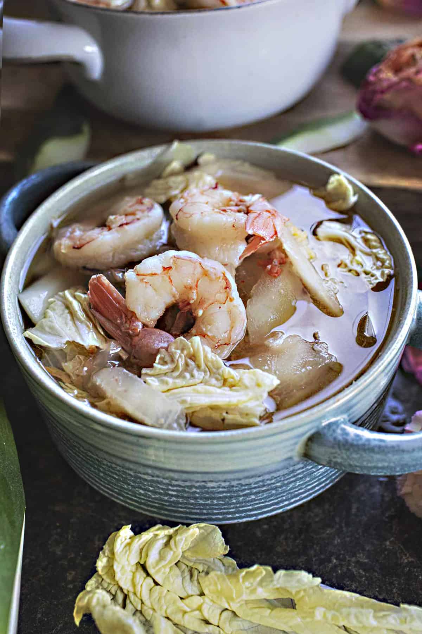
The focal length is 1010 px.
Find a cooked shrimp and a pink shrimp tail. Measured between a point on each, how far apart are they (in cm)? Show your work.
Cooked shrimp: pixel (189, 297), depth ≈ 34.9 cm
Pink shrimp tail: pixel (125, 323), depth ≈ 35.3 cm
Difference across the image ≈ 2.4 cm
Depth difference = 35.3 − 34.9 = 0.4 cm
Distance = √(difference across the image² + depth difference²) = √(2.4² + 0.4²) = 2.4 cm
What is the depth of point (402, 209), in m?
0.47
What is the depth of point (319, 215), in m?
0.41
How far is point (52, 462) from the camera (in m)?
0.40
